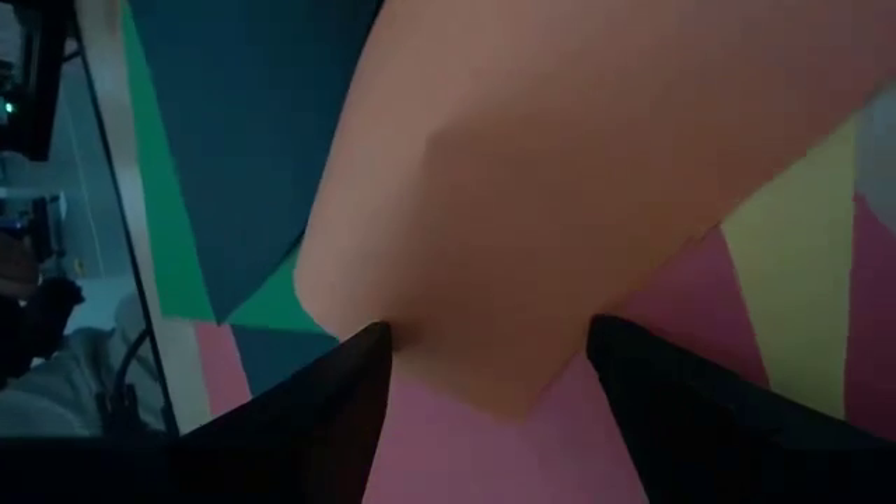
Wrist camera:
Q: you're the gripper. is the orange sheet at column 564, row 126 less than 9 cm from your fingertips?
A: Yes.
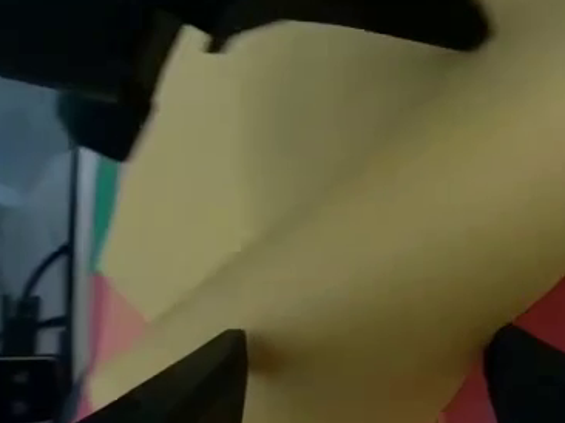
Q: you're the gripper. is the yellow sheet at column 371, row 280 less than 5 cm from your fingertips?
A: Yes.
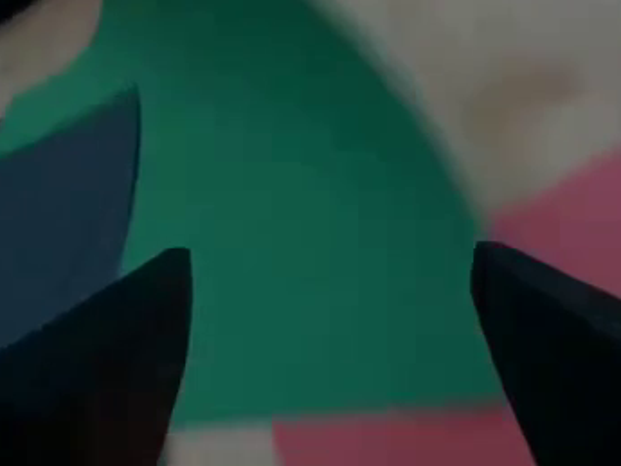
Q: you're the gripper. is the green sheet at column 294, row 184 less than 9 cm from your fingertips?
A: No.
